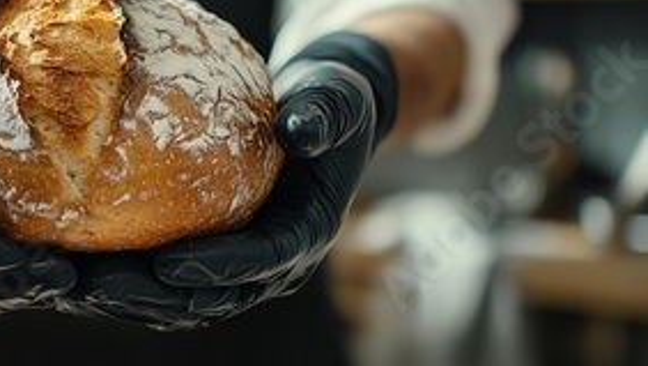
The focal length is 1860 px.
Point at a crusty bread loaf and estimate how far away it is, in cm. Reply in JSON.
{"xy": [81, 118], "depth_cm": 91.8}
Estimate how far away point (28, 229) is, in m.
0.92
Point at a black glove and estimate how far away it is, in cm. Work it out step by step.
Pixel: (290, 215)
Edges: (143, 323), (394, 70)
Span in the image = sqrt((394 - 143)^2 + (323 - 70)^2) = 356 px
Real span: about 17.9 cm
Distance = focal length * real span / span in the image = 1860 * 17.9 / 356 = 93.5 cm
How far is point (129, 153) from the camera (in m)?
0.92
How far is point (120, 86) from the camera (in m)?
0.93
